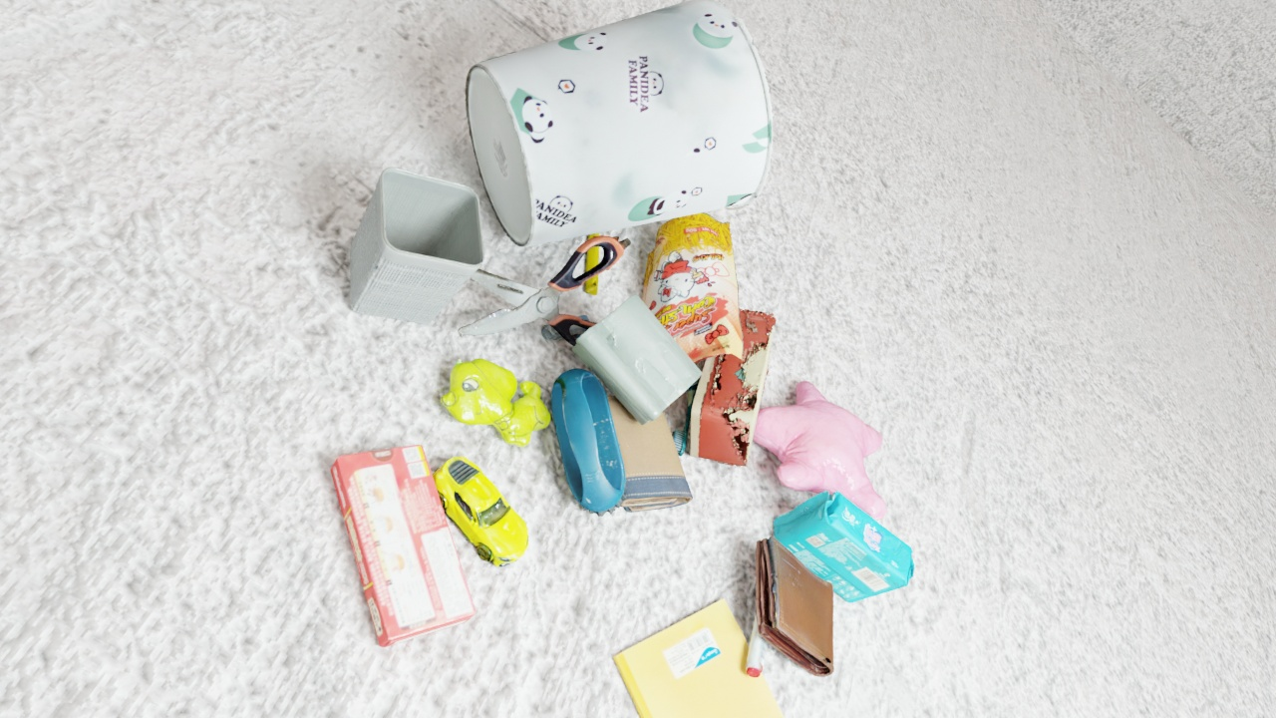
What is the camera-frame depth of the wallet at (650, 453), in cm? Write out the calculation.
Edge pixels: (613, 398), (626, 510)
True span parallel to the image plane ≈ 11.2 cm
Span in the image = √((626 − 613)² + (510 − 398)²) = 113 px
Focal length ≈ 910 px
Distance from the camera = focal length × true span / span in the image = 910 × 11.2 / 113 = 90.2 cm
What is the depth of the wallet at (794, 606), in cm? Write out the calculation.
Edge pixels: (759, 541), (830, 673)
True span parallel to the image plane ≈ 14.8 cm
Span in the image = √((830 − 759)² + (673 − 541)²) = 150 px
Distance from the camera = focal length × true span / span in the image = 910 × 14.8 / 150 = 89.8 cm
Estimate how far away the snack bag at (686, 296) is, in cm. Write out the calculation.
Edge pixels: (682, 216), (699, 361)
True span parallel to the image plane ≈ 15.9 cm
Span in the image = √((699 − 682)² + (361 − 216)²) = 146 px
Distance from the camera = focal length × true span / span in the image = 910 × 15.9 / 146 = 99.1 cm
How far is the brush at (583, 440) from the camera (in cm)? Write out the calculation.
Edge pixels: (570, 369), (605, 511)
True span parallel to the image plane ≈ 13.6 cm
Span in the image = √((605 − 570)² + (511 − 369)²) = 146 px
Distance from the camera = focal length × true span / span in the image = 910 × 13.6 / 146 = 84.8 cm
